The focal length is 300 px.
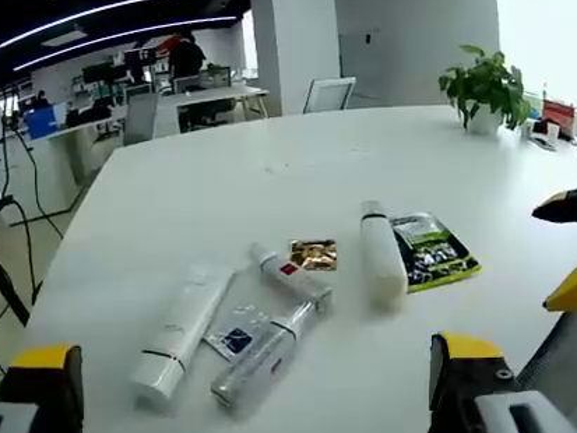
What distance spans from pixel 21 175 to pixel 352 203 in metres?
2.706

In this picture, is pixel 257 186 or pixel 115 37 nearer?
pixel 257 186

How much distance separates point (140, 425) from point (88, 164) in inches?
133.11

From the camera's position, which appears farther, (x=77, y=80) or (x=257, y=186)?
(x=77, y=80)

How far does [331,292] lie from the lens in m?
0.318

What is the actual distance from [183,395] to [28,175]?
2678 millimetres

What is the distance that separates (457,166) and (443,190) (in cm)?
17.2

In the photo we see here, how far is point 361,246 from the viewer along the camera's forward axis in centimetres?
38.9

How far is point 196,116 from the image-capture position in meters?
3.287

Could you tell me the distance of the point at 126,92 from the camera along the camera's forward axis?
3.293 meters

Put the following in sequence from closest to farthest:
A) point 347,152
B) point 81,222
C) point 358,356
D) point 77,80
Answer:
point 358,356 → point 81,222 → point 347,152 → point 77,80

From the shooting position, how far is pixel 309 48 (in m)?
2.694

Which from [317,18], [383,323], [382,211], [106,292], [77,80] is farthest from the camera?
[77,80]

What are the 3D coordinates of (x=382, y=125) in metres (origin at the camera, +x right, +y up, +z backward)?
(0.351, 0.331, -1.012)

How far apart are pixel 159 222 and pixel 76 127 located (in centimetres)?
219.8

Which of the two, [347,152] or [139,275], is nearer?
[139,275]

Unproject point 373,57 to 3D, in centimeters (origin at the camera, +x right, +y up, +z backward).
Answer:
(108.6, 189.3, -310.3)

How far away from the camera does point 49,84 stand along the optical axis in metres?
4.008

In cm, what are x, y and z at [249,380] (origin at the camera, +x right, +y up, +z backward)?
(-2.7, -12.7, -20.1)

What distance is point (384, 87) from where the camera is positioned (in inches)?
122.83

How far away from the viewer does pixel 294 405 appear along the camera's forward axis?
20.3 cm

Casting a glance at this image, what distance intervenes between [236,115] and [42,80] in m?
4.481

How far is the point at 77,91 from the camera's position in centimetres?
431.7
